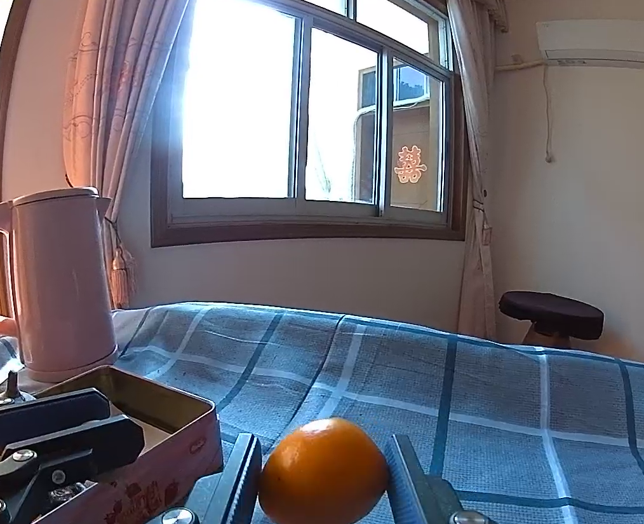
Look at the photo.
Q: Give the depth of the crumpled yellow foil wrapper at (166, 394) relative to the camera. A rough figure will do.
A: No crumpled yellow foil wrapper in view, so I can't say.
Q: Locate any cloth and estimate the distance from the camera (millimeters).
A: (505, 414), 321 mm
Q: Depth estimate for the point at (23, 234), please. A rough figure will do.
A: The point at (23, 234) sits about 361 mm away.
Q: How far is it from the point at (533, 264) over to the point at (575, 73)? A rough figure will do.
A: The distance is about 1332 mm.
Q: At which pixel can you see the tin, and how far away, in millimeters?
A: (150, 477), 191 mm
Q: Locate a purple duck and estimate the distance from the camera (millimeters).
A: I can't answer that: there isn't a purple duck in the photo.
